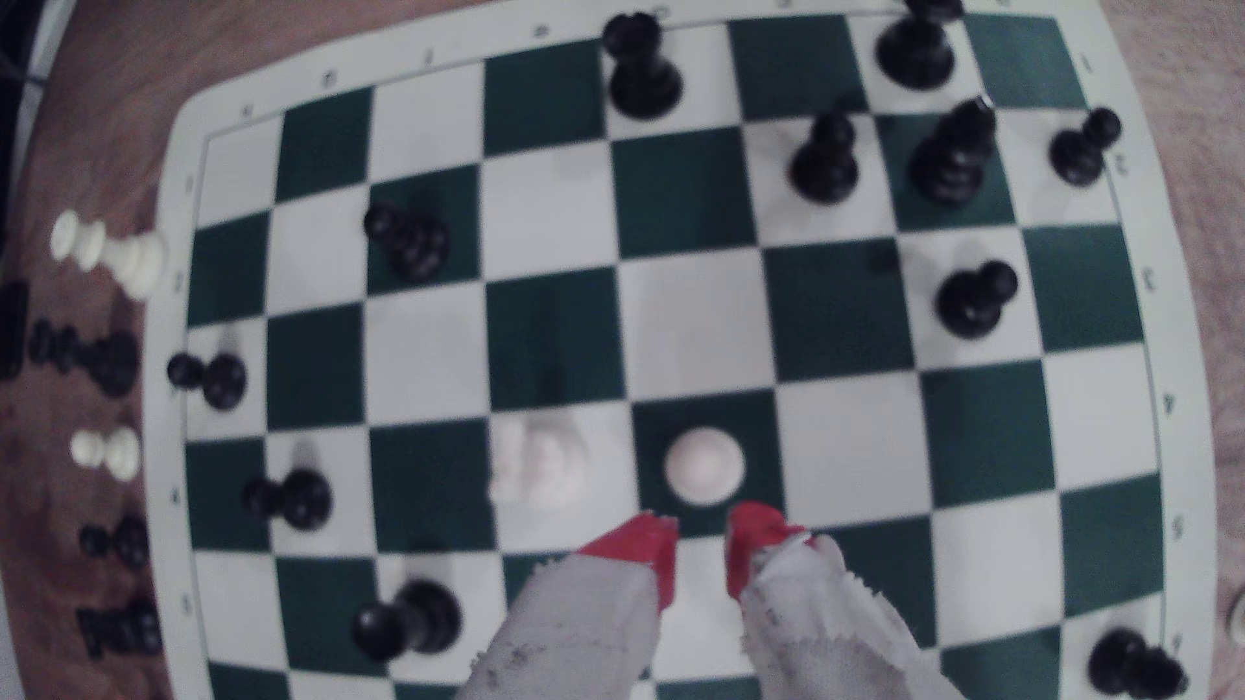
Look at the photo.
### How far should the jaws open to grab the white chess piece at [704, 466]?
1.9 cm

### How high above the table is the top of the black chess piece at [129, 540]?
2.6 cm

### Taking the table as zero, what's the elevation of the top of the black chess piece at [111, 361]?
5.1 cm

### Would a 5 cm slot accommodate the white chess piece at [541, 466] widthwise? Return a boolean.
true

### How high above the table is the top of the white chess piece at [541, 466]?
2.2 cm

